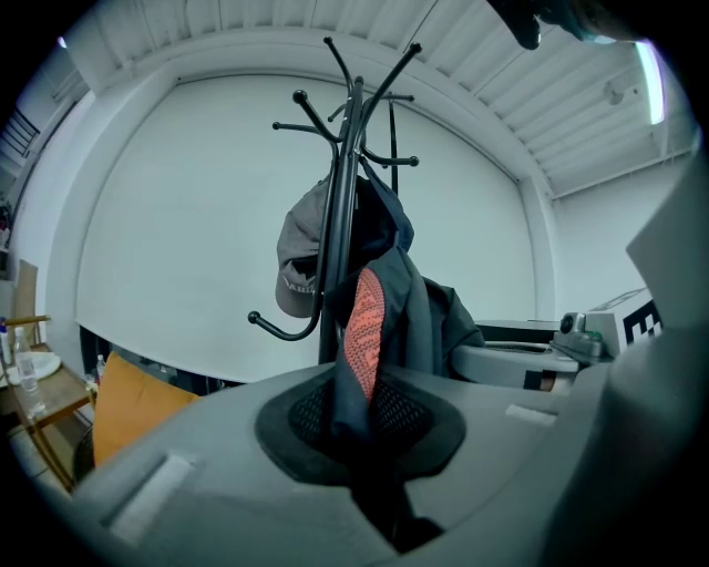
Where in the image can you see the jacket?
[366, 321]

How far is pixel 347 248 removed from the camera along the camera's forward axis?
0.225 metres

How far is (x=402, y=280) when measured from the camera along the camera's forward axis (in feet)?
0.346

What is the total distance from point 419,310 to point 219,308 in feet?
2.108

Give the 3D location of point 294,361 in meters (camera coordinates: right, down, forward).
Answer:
(-0.215, 0.287, 0.540)

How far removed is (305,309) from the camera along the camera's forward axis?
1.031 feet

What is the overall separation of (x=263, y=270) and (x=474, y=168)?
165.4 cm

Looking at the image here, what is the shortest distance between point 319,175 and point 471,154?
1409 mm

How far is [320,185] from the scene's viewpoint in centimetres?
28.3

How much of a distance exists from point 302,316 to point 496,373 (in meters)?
0.320

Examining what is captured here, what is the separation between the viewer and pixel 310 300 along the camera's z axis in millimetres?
295

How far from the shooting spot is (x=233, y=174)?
0.537 metres

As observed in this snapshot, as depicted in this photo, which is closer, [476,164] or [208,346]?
[208,346]

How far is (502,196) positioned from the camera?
1.149 metres

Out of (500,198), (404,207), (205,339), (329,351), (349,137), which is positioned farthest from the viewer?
(500,198)

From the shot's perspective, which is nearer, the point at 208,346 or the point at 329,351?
the point at 329,351

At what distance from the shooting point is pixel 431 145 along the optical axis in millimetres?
903

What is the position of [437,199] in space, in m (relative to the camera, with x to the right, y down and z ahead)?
(0.460, -0.455, 0.828)
